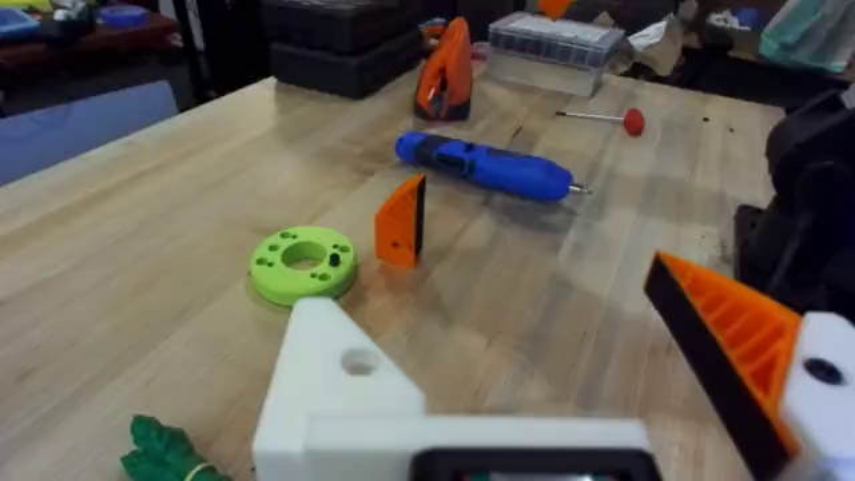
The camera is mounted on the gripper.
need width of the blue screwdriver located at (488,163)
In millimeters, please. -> 46 millimeters
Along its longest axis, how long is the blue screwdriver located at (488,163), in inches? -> 8.6 inches
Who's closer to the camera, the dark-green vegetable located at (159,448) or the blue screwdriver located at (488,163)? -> the dark-green vegetable
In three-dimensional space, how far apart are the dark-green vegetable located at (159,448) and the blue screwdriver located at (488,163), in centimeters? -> 39.2 centimeters
